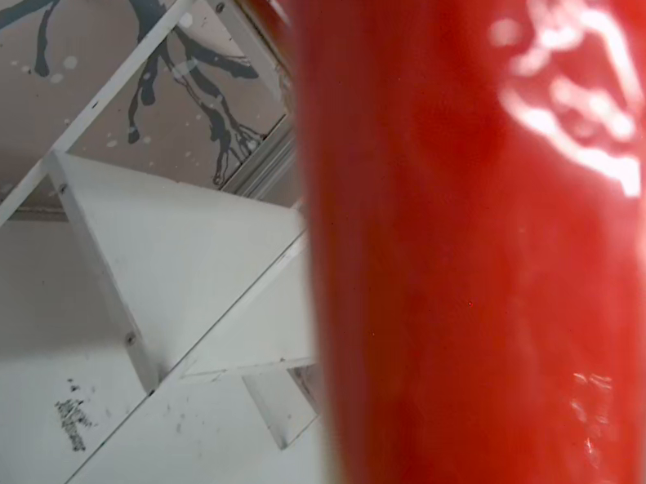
- Which of the spot at x=118, y=228 and the spot at x=183, y=203 is the camera farther from?
- the spot at x=183, y=203
- Estimate depth: the spot at x=69, y=342. Give it in centimetres.
- around 60.4 cm
- How far off is the spot at x=300, y=462 from whoever took this picture (centimetres)?
- around 68.9 cm
